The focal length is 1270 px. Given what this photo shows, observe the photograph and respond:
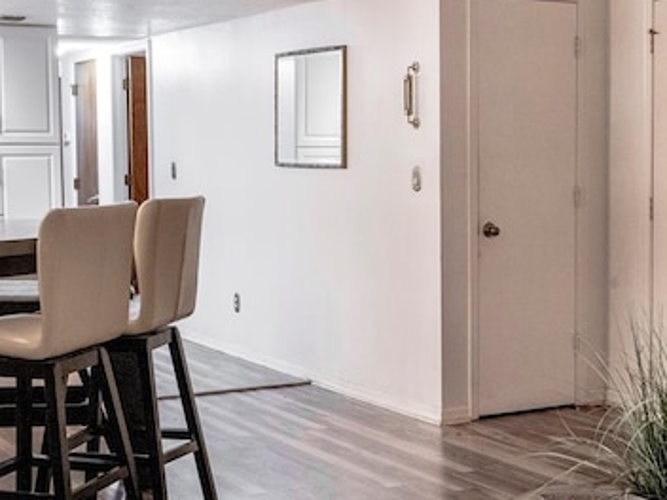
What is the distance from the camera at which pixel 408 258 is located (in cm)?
612

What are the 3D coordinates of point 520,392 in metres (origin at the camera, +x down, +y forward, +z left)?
(0.69, 6.17, -0.90)

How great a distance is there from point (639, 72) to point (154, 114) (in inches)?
147

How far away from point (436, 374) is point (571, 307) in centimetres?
83

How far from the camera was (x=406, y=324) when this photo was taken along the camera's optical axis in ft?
20.2

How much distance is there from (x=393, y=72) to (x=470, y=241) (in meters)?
0.91

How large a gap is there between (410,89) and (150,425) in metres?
2.48

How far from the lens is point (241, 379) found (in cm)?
702

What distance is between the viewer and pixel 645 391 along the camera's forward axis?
2499 millimetres

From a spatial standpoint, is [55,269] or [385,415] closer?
[55,269]

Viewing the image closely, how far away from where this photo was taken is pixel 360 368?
21.5 feet

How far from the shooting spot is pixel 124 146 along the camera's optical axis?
32.4 ft

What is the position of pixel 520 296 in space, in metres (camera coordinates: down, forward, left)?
(0.22, 6.15, -0.89)

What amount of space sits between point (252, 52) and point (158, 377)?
78.9 inches

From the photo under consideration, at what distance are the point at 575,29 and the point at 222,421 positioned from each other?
99.5 inches

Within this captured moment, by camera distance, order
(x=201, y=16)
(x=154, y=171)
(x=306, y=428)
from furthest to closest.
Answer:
(x=154, y=171)
(x=201, y=16)
(x=306, y=428)

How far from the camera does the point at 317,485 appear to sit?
4.83 metres

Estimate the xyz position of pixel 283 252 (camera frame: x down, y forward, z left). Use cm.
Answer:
(2, 727, 29)

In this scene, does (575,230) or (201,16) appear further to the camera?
(201,16)

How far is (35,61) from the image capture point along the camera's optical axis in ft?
26.9

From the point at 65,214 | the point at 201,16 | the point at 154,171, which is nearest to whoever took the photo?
the point at 65,214

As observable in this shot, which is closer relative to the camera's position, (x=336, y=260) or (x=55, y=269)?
(x=55, y=269)

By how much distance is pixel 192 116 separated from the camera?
27.0 ft
